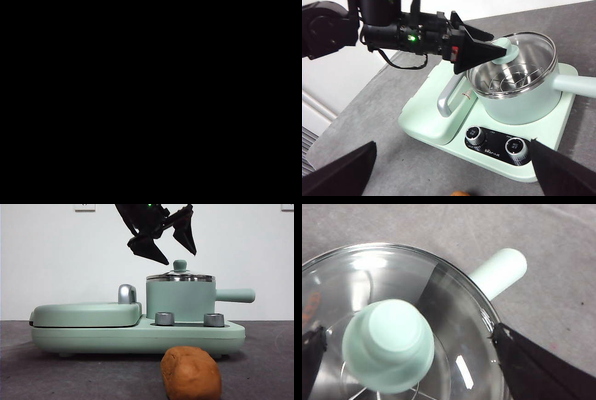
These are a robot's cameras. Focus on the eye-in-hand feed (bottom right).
To grab the knob seen at (388,346), do I steer left or right? Use a full sentence.
To bring the tool in line with the knob seen at (388,346), nudge it left.
